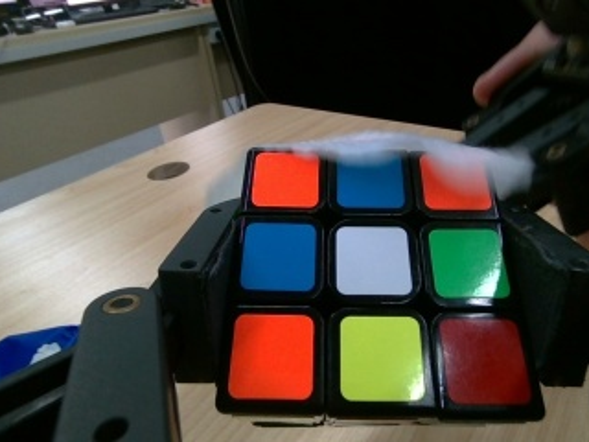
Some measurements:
Question: Work out how far the cube seen at (372, 277) is from the camera's viewpoint.
Answer: Approx. 8.3 cm.

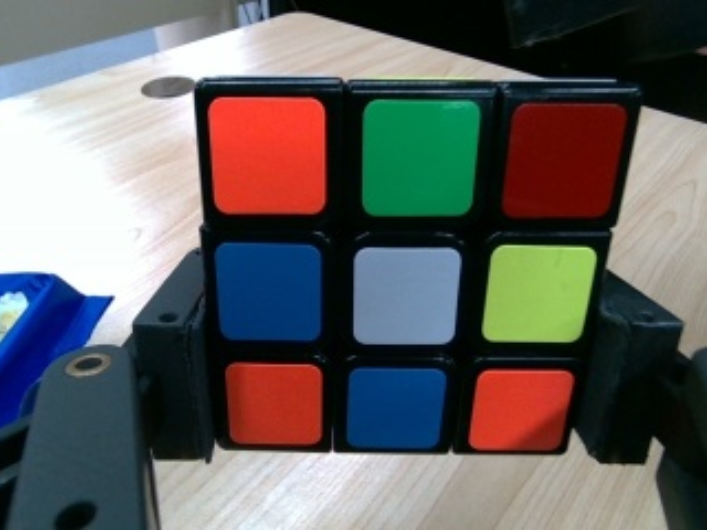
Question: Work out how far the puzzle cube seen at (409, 266) is from the camera's viewpoint.
Answer: Approx. 7.4 cm.

